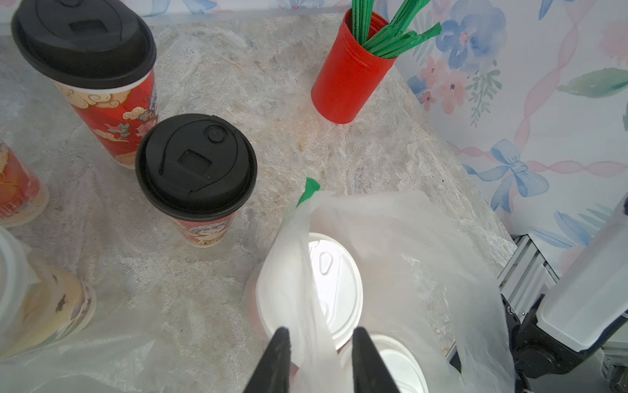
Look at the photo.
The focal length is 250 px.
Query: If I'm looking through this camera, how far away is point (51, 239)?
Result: 29.4 centimeters
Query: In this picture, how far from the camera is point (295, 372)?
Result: 16.6 centimeters
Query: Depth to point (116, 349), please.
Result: 28.0 centimeters
